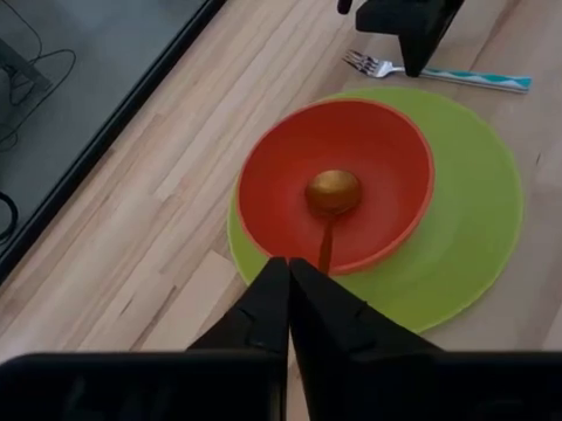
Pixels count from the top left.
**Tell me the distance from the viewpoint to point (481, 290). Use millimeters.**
about 291mm

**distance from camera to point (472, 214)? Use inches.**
about 12.7in

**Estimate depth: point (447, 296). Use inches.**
about 11.8in

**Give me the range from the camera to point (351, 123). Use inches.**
about 13.4in

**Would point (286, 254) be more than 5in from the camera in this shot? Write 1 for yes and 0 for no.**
1

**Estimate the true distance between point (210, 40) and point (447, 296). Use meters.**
about 0.491m

